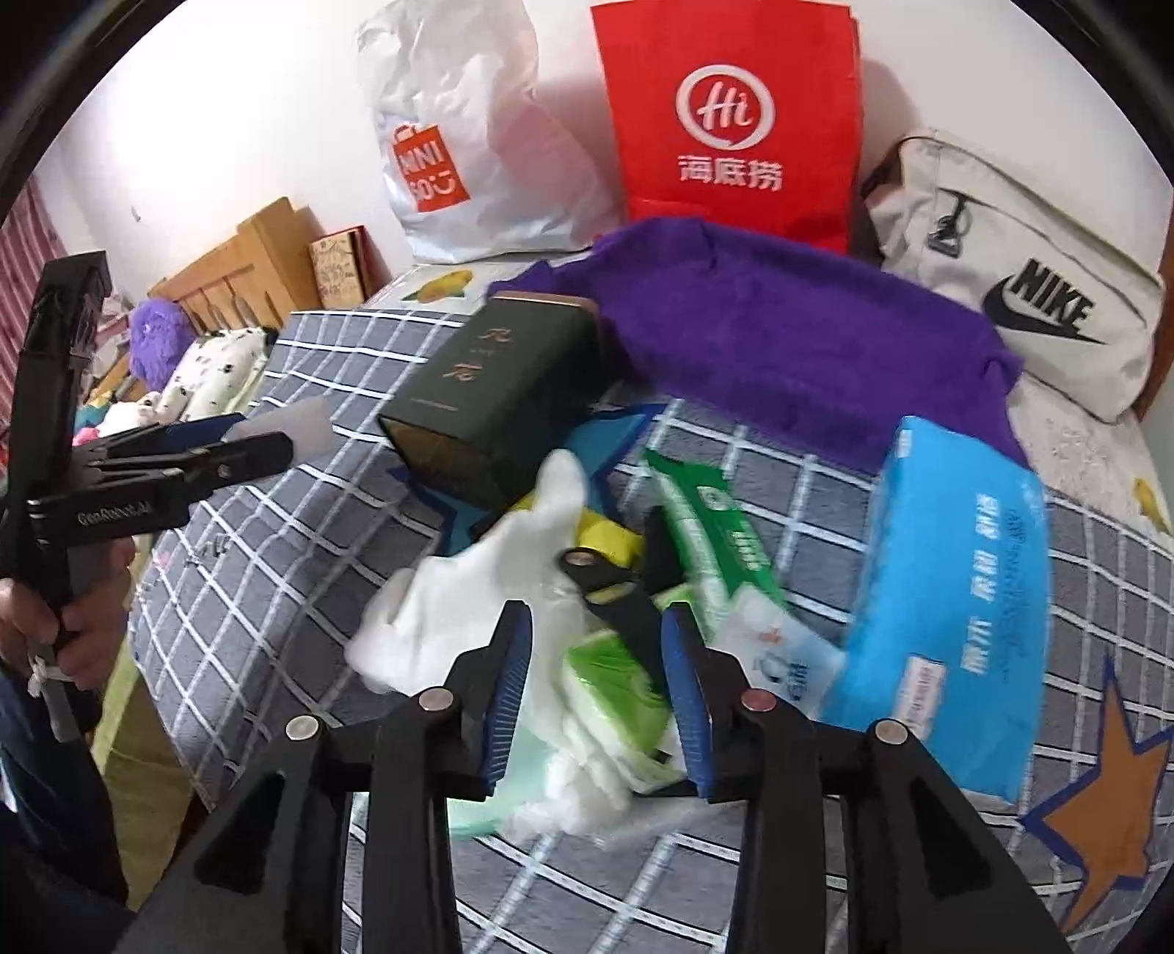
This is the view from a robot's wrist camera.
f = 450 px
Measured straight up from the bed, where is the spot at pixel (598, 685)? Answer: About 5.1 cm
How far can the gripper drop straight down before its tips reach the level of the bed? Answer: About 6.6 cm
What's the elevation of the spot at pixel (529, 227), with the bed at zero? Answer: About 4.0 cm
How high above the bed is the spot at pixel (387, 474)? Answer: About 0.0 cm
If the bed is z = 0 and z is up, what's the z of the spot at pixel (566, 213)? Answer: About 4.6 cm
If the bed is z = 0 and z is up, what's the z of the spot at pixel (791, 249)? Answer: About 3.1 cm
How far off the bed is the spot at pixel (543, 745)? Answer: About 3.0 cm
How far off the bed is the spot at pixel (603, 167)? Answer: About 7.9 cm
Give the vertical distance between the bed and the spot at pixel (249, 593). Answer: About 0.0 cm
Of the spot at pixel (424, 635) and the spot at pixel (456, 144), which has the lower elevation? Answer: The spot at pixel (424, 635)
